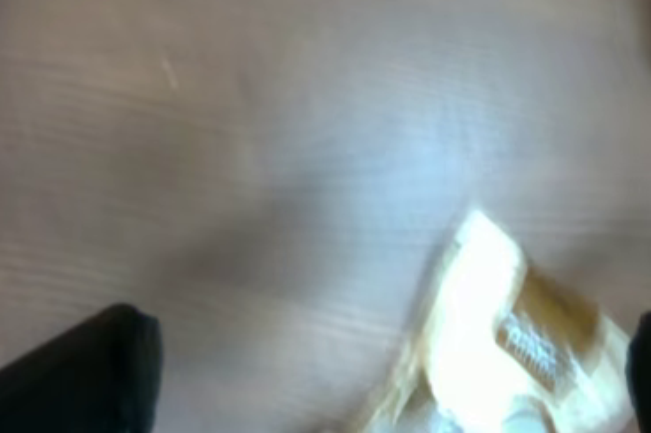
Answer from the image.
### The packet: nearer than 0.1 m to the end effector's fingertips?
nope

